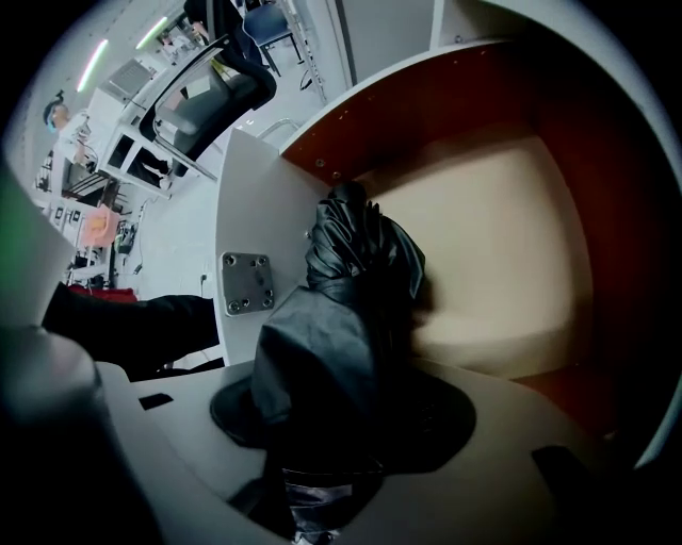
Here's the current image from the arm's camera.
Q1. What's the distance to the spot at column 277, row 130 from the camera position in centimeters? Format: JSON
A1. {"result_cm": 78.1}

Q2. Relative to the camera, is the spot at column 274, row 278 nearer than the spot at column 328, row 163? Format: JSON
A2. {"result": true}

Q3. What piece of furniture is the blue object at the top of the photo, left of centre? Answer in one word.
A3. Chair

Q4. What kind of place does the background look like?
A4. A lab or workshop

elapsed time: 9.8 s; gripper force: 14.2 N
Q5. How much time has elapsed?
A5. 9.8 s

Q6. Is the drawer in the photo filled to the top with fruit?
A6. No, there is no fruit in the drawer.

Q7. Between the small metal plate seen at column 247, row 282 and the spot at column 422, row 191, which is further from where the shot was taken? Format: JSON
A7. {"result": "spot at column 422, row 191"}

